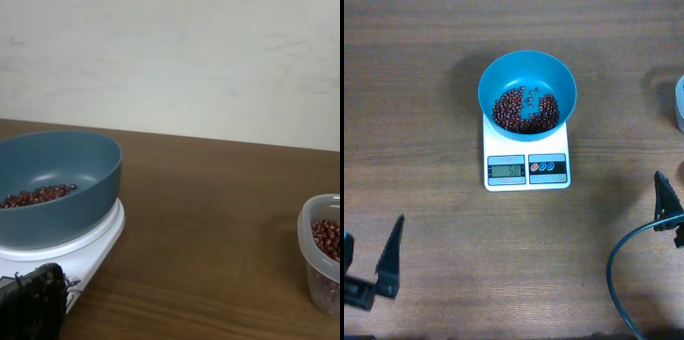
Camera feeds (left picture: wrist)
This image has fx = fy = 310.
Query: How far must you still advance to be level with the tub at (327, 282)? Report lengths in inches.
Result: 4.8in or so.
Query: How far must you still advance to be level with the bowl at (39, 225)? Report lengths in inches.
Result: 5.9in or so.
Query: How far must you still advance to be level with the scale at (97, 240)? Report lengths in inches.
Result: 7.8in or so.
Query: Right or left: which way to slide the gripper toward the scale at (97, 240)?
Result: I'd say left.
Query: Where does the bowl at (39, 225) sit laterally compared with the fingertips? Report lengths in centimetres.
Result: Just about 15.5cm to the left.
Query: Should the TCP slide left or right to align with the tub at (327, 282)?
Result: right
